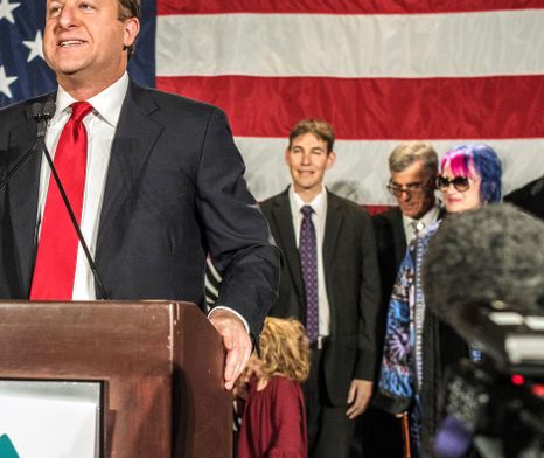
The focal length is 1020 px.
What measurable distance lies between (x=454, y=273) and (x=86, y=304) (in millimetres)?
658

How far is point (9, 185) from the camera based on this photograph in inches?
82.1

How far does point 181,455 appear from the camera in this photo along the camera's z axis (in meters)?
1.41

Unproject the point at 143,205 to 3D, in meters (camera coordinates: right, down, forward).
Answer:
(-0.26, -0.05, 2.01)

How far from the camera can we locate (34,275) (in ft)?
6.34

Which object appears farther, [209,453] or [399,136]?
[399,136]

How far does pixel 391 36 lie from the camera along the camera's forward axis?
519 centimetres

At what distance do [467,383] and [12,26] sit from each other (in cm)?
495

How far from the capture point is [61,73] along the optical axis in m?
2.11

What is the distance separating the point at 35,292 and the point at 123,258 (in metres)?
0.18

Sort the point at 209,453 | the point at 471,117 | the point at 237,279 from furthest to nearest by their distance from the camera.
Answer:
the point at 471,117, the point at 237,279, the point at 209,453

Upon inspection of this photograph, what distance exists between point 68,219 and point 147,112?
0.31 metres

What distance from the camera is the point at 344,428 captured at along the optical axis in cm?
423

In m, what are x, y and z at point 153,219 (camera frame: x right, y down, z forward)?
(-0.23, -0.02, 2.01)

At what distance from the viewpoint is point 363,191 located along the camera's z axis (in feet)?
16.7

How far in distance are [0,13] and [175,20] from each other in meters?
0.97

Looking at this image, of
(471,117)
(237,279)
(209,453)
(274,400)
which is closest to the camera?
(209,453)

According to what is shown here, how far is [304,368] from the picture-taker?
3.88 meters

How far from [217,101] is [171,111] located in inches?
122

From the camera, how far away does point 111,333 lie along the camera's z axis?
4.57ft

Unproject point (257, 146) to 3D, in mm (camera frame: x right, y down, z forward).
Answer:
(-75, -416, 5167)

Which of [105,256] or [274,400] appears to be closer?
[105,256]

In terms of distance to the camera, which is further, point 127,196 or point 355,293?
point 355,293
